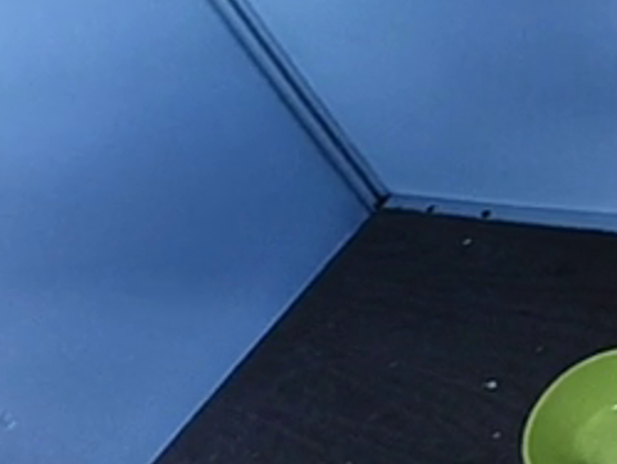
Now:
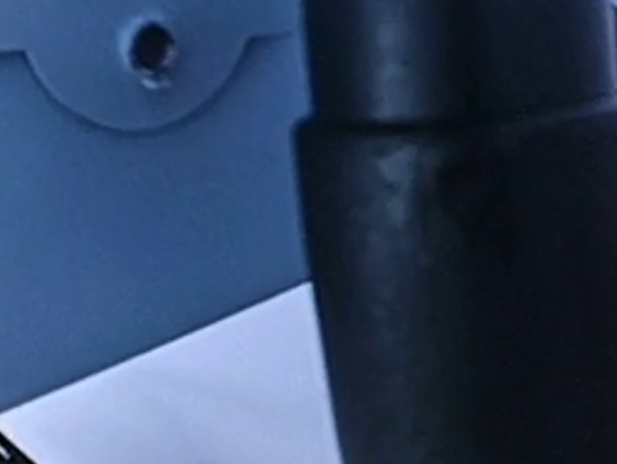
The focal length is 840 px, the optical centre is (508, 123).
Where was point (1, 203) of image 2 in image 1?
out of view
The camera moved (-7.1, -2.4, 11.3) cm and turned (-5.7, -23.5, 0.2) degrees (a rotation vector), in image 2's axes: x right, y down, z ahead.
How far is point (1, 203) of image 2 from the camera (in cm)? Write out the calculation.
Match in image 1: out of view, so can't triangulate
Estimated depth ≈ 6.8 cm
